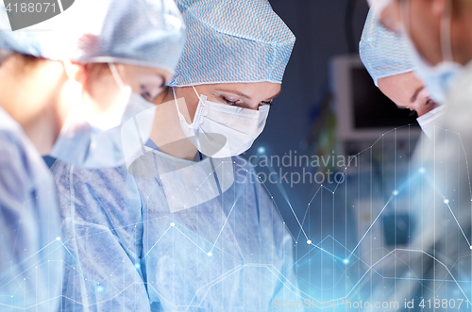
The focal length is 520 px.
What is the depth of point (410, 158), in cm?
145.7
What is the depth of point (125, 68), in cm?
118.1
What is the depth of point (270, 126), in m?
1.574
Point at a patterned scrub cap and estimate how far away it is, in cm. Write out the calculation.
Pixel: (384, 50)
Edge pixels: (365, 21), (399, 73)
Span in the image = √((399 − 365)² + (73 − 21)²) = 62 px
True span ≈ 15.0 cm
Distance = focal length × true span ÷ span in the image = 520 × 15.0 ÷ 62 = 125.8 cm
